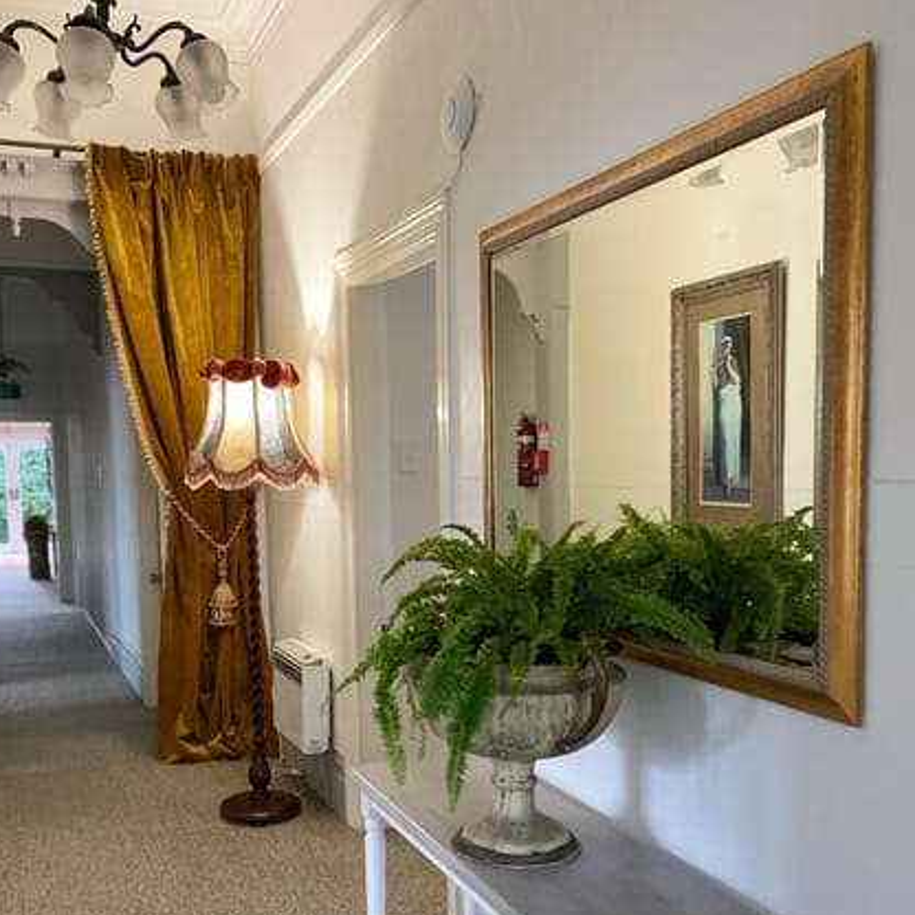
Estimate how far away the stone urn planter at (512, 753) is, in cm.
175.2
